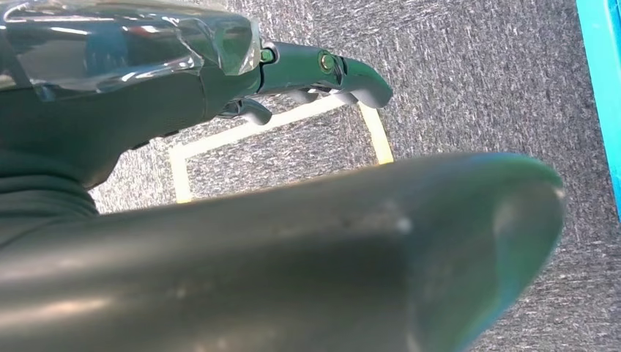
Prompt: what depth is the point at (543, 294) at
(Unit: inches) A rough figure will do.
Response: About 21in

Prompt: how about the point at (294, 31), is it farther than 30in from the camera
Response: Nope

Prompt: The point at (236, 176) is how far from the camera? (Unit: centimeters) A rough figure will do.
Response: About 68cm

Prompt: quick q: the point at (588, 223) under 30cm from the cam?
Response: Nope

